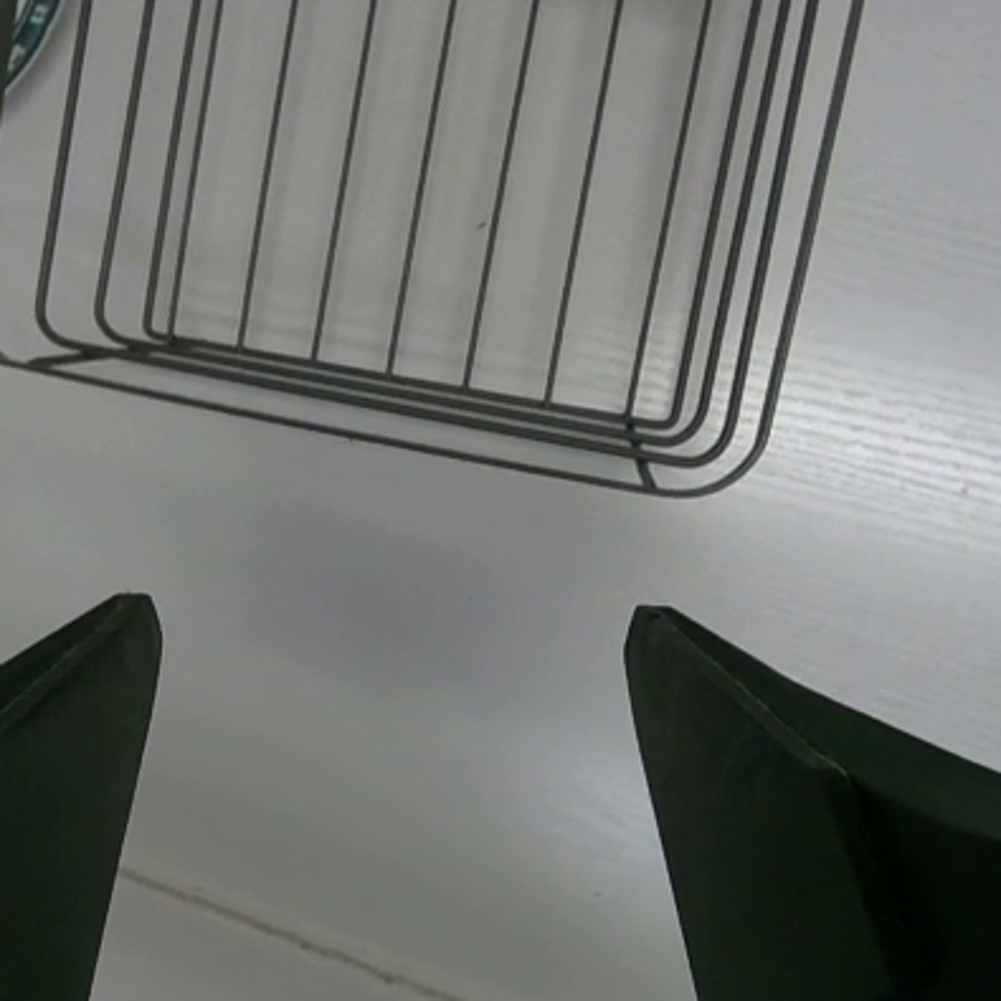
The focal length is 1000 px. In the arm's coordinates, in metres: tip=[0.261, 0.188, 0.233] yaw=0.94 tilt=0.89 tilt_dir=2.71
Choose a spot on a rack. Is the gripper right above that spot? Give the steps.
Rack: at (432, 153)
Where the gripper would land: (543, 541)
Offset right in the picture: about -0.041 m
Offset up in the picture: about 0.151 m
Picture right, in the arm's axes = (cos(yaw), sin(yaw)) = (cos(0.94), sin(0.94)) = (0.590, 0.808)
Picture up, in the arm's axes = (-sin(yaw), cos(yaw)) = (-0.808, 0.590)
Move = offset right * picture right + offset up * picture up = -0.041 * (0.590, 0.808) + 0.151 * (-0.808, 0.590) = (-0.146, 0.056) m
New position = tip + move = (0.261, 0.188) + (-0.146, 0.056) = (0.115, 0.244) m
Length of the move = sqrt((-0.146)^2 + 0.056^2) = 0.156 m
Lined up (within 0.02 m)? 0.156 >= 0.02, so no
